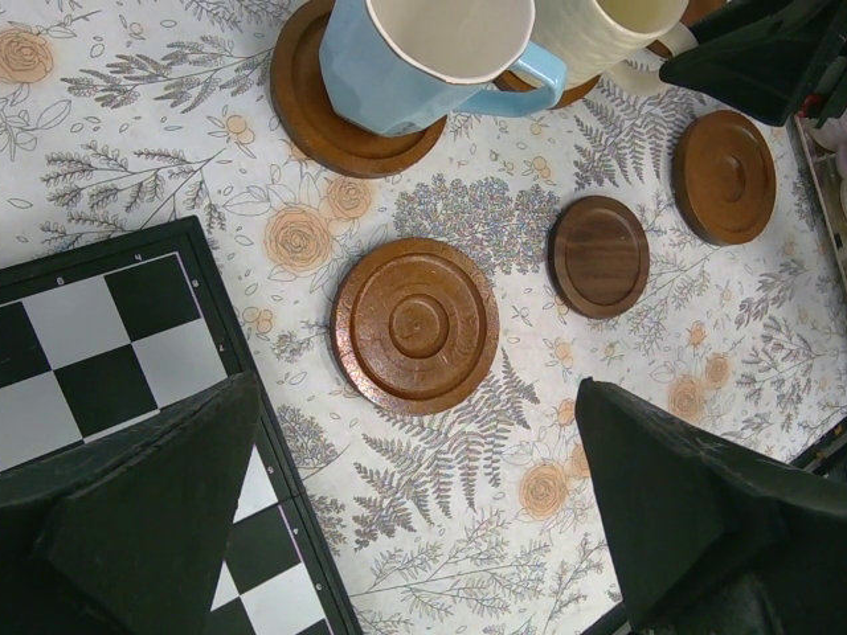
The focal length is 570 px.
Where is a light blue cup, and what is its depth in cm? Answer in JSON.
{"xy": [380, 49], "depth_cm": 23.6}
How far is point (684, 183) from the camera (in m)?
0.439
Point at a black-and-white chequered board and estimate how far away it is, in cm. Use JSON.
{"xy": [29, 357], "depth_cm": 26.2}
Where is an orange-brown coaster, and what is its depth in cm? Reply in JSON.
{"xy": [414, 314], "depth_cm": 35.5}
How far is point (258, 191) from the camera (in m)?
0.323
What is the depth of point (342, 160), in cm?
33.2
